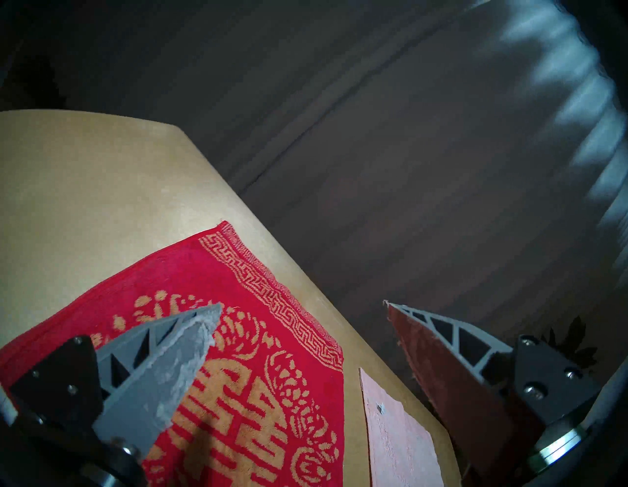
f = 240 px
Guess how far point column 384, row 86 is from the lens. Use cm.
89.2 cm

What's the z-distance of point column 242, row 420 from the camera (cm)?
19.4 cm

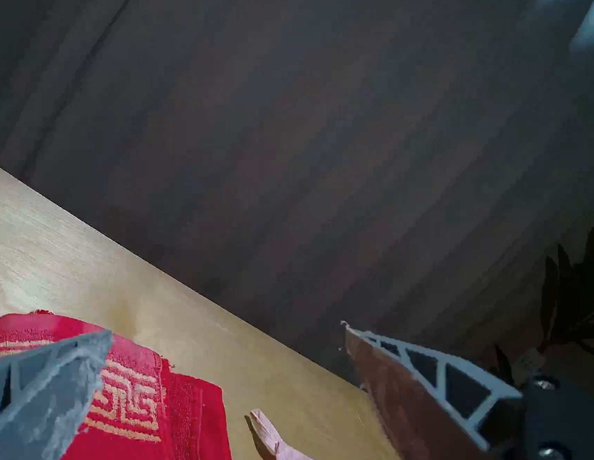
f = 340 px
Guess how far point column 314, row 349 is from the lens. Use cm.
125.1 cm

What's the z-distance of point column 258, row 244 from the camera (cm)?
104.6 cm

